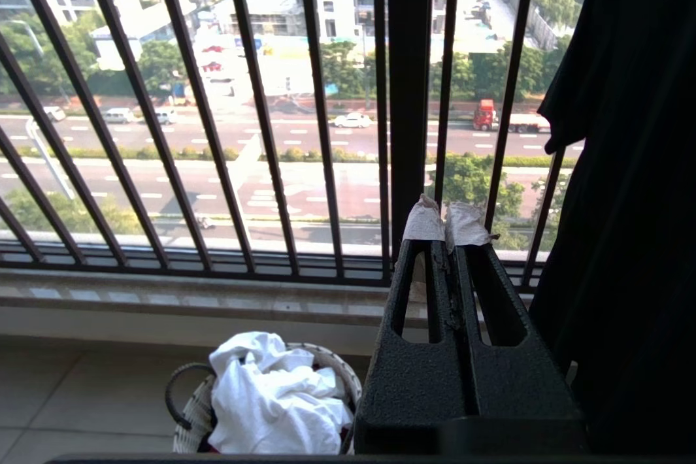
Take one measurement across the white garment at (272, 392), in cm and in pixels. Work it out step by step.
True size: about 27.8 cm
Edges: (213, 392), (344, 393)
Size in pixels = sqrt((344 - 213)^2 + (393 - 392)^2) = 131 px
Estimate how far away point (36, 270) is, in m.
1.271
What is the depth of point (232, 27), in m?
0.828
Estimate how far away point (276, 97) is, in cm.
91.8
